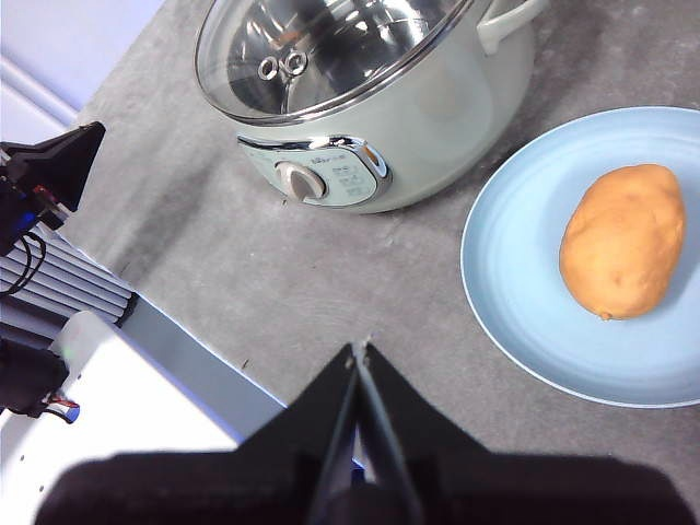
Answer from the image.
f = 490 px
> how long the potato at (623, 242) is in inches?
3.6 inches
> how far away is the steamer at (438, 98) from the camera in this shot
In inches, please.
12.4 inches
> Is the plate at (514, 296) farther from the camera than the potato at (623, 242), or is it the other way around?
the plate
